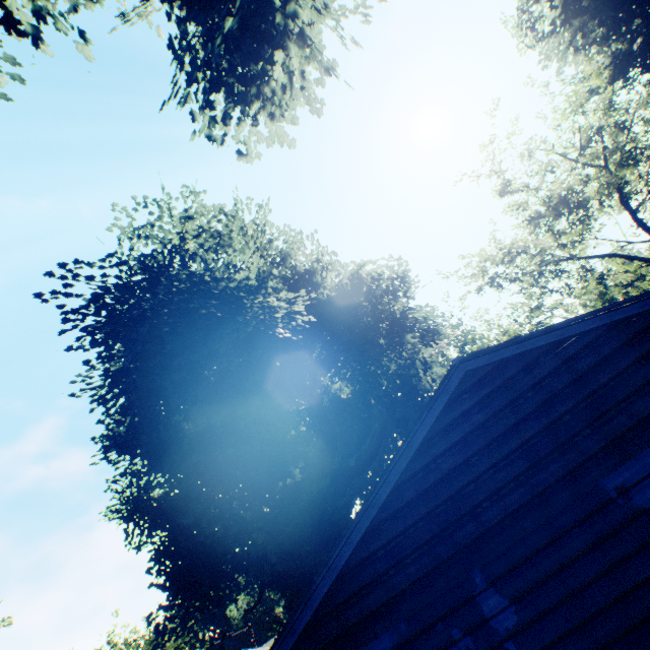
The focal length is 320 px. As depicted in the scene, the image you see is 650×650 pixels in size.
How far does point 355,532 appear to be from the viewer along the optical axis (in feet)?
15.7

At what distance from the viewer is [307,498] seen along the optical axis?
18.6m

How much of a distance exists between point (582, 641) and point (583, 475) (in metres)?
1.81

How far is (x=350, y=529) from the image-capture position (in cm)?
475

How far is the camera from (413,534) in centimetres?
491

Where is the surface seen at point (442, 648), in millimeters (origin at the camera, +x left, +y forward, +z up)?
(-1527, 4230, -4211)

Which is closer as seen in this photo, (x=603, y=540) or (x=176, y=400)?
(x=603, y=540)

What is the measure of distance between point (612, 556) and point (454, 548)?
1827 millimetres

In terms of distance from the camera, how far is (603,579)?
153 inches

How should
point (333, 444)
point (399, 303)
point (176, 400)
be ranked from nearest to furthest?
point (176, 400)
point (333, 444)
point (399, 303)

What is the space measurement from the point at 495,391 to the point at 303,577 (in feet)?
52.0

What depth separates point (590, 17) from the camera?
2255cm

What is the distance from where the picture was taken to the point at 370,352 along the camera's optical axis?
57.9 ft

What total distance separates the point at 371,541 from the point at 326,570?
842 millimetres

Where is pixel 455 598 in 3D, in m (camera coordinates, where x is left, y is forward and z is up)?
(-1.76, 4.39, -3.69)

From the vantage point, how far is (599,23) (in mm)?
23906

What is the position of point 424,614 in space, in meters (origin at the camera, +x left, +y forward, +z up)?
(-1.36, 4.45, -3.97)

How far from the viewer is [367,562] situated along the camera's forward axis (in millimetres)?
5008

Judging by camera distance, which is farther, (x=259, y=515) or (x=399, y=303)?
(x=399, y=303)

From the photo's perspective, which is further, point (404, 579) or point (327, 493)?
point (327, 493)

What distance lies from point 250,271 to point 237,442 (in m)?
9.33

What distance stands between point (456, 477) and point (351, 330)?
45.3 ft

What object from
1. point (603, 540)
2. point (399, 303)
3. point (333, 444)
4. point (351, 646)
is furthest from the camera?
point (399, 303)
